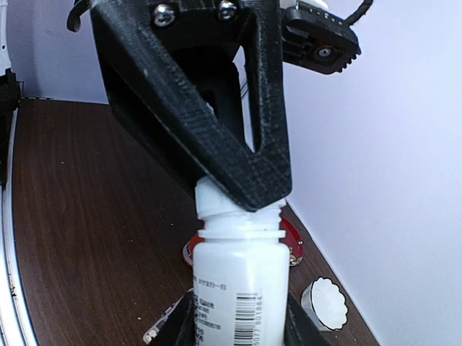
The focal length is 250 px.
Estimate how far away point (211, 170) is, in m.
0.07
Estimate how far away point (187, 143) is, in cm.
6.5
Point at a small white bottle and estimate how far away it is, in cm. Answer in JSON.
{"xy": [240, 288], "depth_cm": 6.2}
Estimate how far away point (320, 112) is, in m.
0.70
